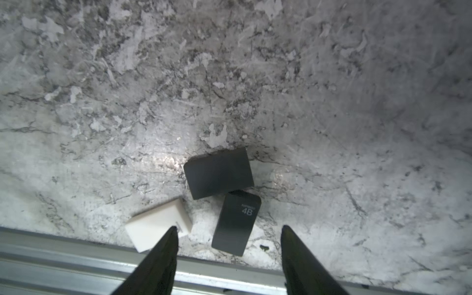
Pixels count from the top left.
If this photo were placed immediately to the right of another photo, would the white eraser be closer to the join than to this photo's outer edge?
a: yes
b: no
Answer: a: yes
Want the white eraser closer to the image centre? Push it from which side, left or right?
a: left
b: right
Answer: a: left
